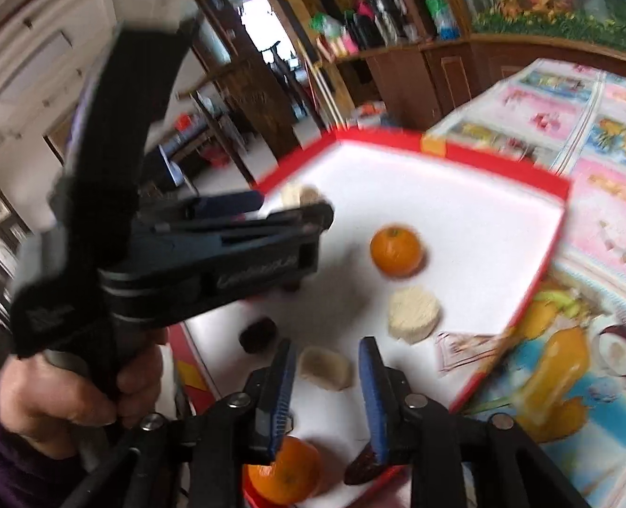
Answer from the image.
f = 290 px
### Depth estimate for the point at (466, 410), please. Report lengths in centimeters.
10.9

### What is the depth value of the point at (256, 480) (centimeters)?
9.6

### Looking at this photo, what's the depth of the point at (338, 431) (centimeters)?
12.6

### quick q: the point at (217, 384) farther from cam than the point at (466, 167)?
no

### Give me the range from the camera to the point at (340, 300). Report lengths in centimeters.
18.1

### how far is the point at (466, 410) from the point at (123, 100) in real life
Report lengths in centimeters.
18.1

